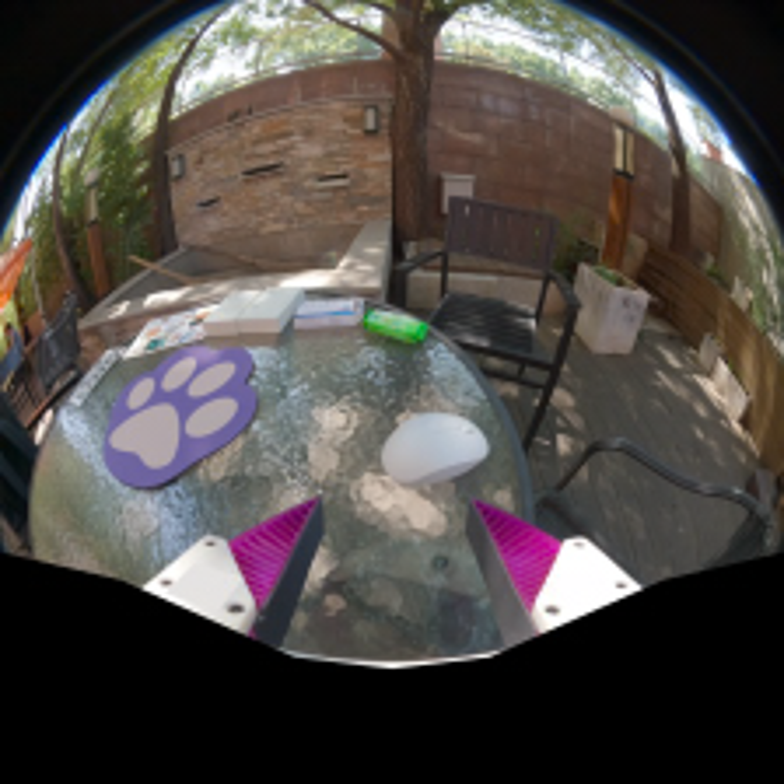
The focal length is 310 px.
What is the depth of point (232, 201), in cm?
243.9
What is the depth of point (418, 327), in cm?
42.0
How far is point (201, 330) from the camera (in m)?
0.46
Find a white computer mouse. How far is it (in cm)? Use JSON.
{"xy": [435, 446], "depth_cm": 24.1}
